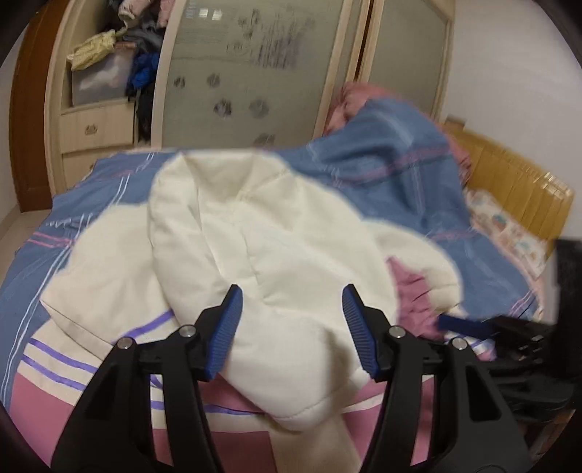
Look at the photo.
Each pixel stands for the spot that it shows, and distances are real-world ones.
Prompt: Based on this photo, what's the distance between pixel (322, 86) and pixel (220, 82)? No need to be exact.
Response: 0.49 metres.

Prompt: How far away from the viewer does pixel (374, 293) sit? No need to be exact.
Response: 0.19 metres.

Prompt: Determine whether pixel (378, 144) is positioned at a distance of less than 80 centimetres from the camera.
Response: Yes.

